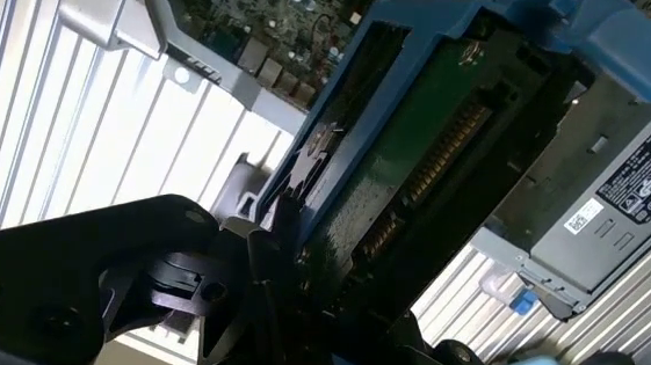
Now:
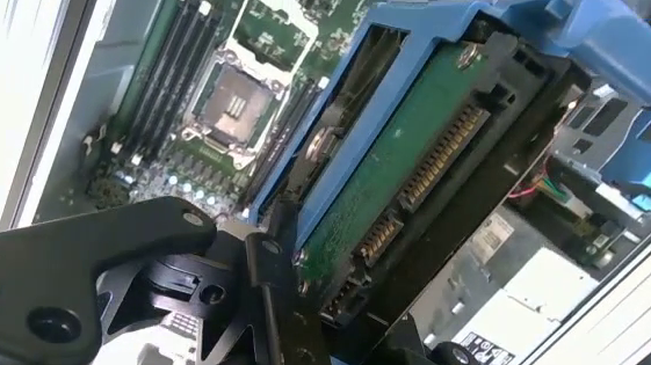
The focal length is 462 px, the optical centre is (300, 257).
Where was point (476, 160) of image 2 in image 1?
moved
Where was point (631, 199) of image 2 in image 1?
out of view
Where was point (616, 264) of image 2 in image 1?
out of view
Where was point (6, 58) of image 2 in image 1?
out of view
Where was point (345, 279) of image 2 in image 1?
moved
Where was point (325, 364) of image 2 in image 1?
on the gripper
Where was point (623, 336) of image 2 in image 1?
out of view
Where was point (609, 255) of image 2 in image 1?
out of view
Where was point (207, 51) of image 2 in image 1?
out of view
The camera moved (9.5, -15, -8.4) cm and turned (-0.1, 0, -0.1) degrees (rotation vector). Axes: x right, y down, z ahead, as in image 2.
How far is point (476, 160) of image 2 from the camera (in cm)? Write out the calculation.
Same point in image 1: it moved, so can't triangulate
Estimated depth ≈ 9.6 cm
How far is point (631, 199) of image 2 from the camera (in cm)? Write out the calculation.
Same point in image 1: out of view, so can't triangulate
Estimated depth ≈ 33.1 cm
